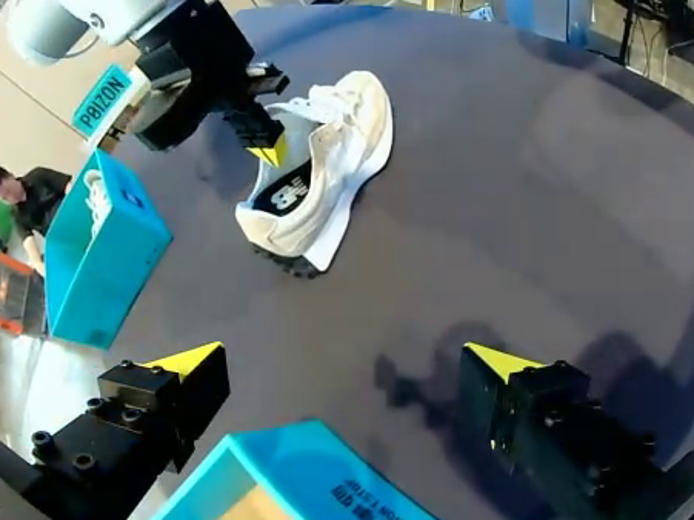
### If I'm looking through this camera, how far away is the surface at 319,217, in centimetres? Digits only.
34.4

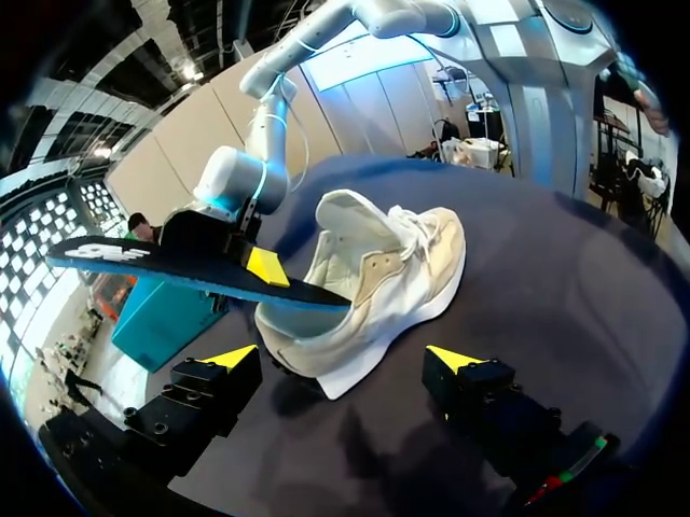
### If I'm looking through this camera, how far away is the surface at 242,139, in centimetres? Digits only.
180.7

